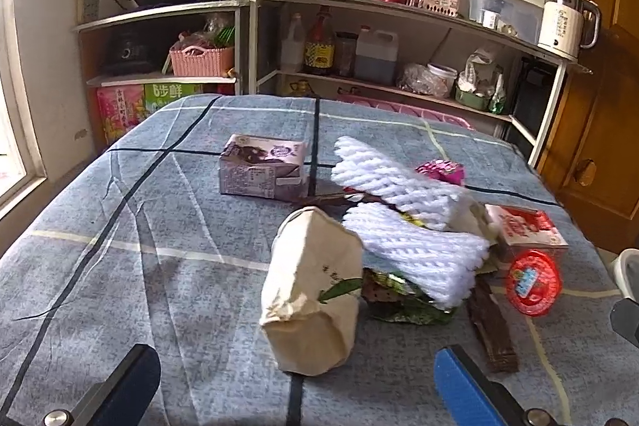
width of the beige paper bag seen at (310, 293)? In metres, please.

roughly 0.054 m

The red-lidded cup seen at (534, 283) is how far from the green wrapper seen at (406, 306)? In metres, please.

roughly 0.106 m

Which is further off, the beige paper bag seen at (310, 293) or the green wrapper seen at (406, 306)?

the green wrapper

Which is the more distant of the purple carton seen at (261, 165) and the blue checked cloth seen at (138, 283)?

the purple carton

